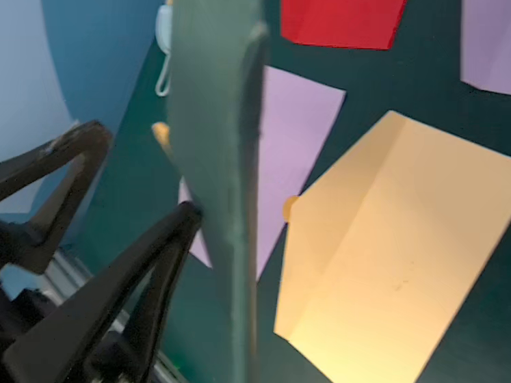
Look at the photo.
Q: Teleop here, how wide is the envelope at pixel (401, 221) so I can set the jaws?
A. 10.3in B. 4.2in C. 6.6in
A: C
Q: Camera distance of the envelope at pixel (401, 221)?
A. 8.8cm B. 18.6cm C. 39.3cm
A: C
